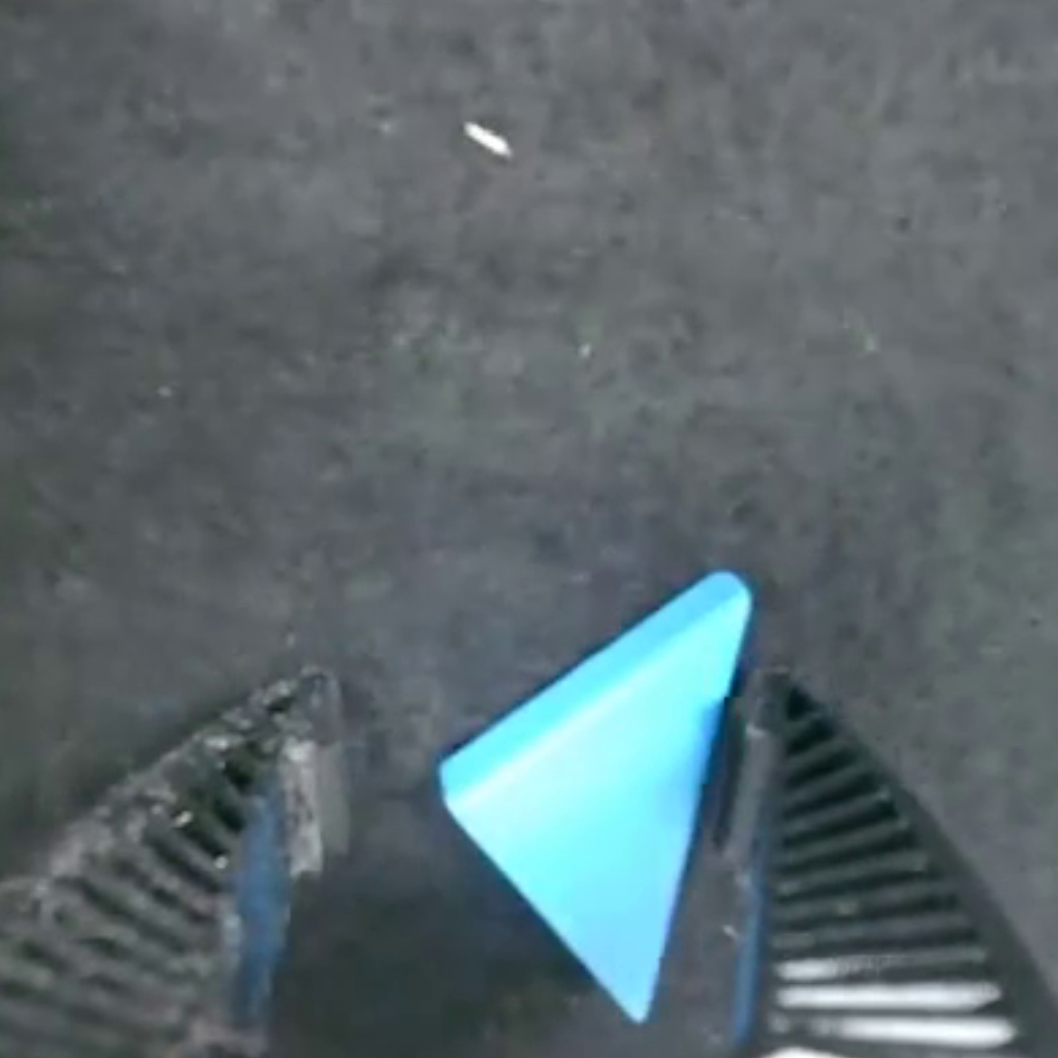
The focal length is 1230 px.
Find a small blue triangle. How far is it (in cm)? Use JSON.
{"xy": [603, 785], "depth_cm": 12.5}
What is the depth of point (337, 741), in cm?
12.1
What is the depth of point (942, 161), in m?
0.111
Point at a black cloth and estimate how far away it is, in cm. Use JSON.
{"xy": [877, 245], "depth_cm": 11.3}
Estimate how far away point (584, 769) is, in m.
0.123
